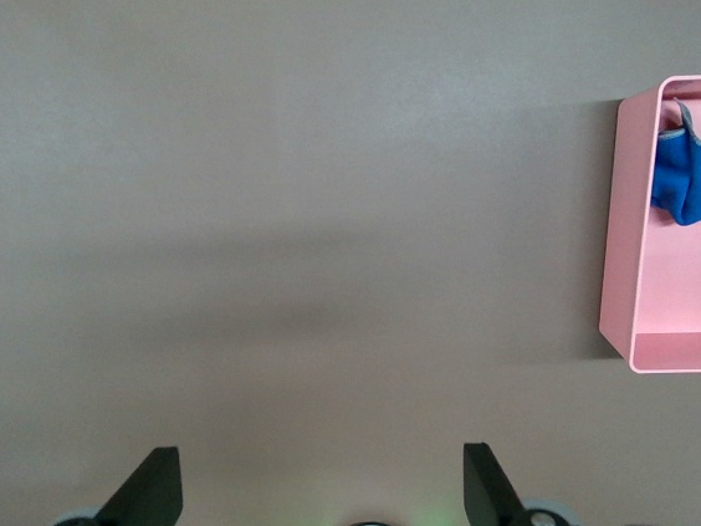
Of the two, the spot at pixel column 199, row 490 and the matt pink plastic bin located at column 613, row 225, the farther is the spot at pixel column 199, row 490.
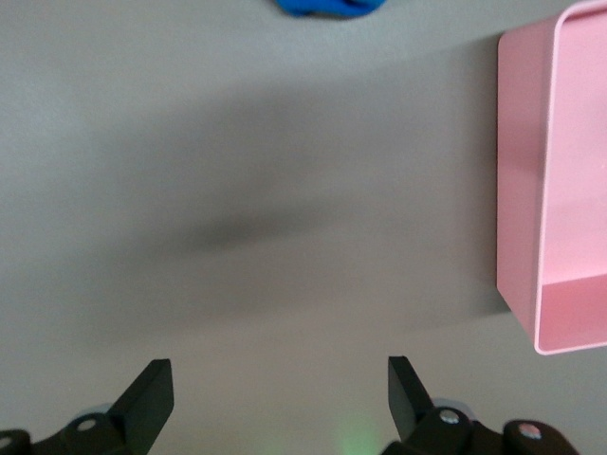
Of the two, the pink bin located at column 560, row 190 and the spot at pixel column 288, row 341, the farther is the spot at pixel column 288, row 341.
